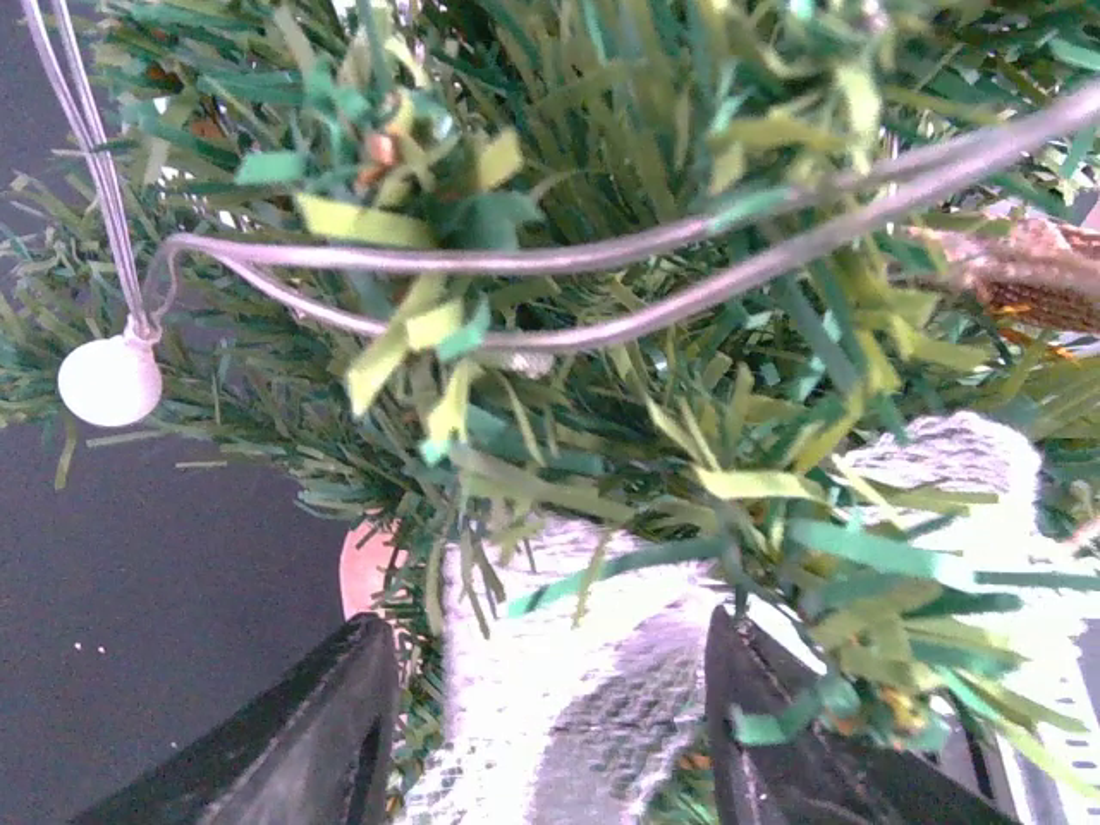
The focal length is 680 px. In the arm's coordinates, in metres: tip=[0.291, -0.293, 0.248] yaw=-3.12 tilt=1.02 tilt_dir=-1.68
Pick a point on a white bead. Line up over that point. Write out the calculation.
White bead: pixel (109, 378)
Going straight down, the gripper lands at: (556, 650)
Gap right in the image ≈ -0.077 m
Gap up in the image ≈ 0.044 m
Image right, in the arm's axes = (cos(yaw), sin(yaw)) = (cos(-3.12), sin(-3.12)) = (-1.000, -0.022)
Image up, in the arm's axes = (-sin(yaw), cos(yaw)) = (0.022, -1.000)
Move = gap right * image right + gap up * image up = -0.077 * (-1.000, -0.022) + 0.044 * (0.022, -1.000) = (0.078, -0.042) m
Target = tip + move = (0.291, -0.293) + (0.078, -0.042) = (0.369, -0.335) m
Distance to move = sqrt(0.078^2 + (-0.042)^2) = 0.089 m
Lined up before the move (within 0.02 m)? 0.089 >= 0.02, so no
